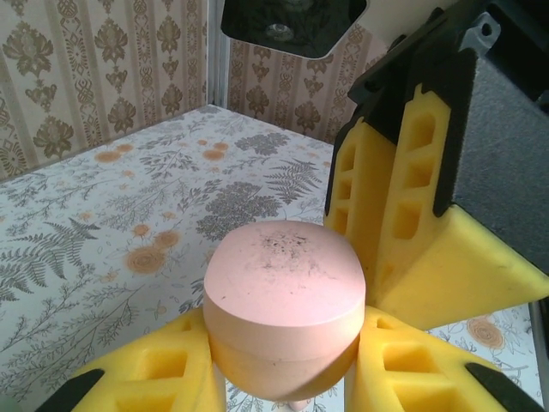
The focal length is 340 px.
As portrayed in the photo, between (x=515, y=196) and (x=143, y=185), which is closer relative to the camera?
(x=515, y=196)

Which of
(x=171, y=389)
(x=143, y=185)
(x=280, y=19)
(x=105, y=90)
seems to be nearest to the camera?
(x=171, y=389)

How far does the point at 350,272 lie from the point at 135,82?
71.1cm

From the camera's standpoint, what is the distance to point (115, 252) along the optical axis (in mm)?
399

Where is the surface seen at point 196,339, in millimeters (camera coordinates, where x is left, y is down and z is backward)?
(17, 28, -71)

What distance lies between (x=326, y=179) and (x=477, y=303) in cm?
53.5

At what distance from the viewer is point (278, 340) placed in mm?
64

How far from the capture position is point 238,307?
6.7 centimetres

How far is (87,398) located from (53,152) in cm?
63.6

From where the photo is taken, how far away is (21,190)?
0.470 meters

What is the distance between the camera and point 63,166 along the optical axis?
53.0 centimetres

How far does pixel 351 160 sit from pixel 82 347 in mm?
308

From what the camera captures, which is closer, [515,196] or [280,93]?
[515,196]

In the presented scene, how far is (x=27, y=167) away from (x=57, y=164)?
51 mm

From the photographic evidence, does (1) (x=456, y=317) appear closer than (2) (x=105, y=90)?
Yes

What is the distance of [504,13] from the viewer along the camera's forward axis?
0.080 meters

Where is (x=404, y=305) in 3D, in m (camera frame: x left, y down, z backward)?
(-0.033, 0.026, -0.086)

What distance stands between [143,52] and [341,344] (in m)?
0.731

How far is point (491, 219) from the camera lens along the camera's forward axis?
0.071 metres

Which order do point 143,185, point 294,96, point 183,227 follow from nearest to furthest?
1. point 183,227
2. point 143,185
3. point 294,96

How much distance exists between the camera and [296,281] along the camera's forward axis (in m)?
0.072

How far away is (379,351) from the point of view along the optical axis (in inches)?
2.61

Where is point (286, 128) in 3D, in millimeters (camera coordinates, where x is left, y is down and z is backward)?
(-24, -198, -848)
